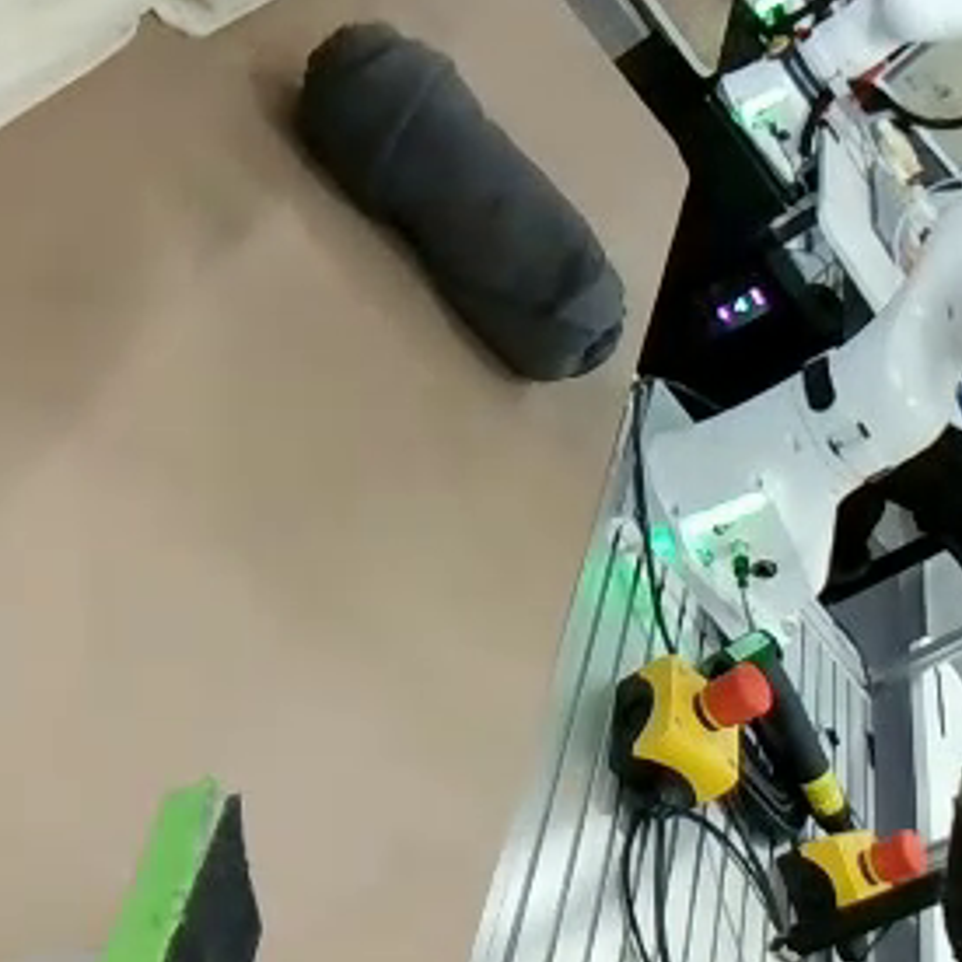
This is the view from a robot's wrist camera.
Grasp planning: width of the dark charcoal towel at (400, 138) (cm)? Approximately 7.1 cm.
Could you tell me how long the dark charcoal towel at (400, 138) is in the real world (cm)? Approximately 20.9 cm.
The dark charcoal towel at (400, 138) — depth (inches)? Approximately 23.0 in.
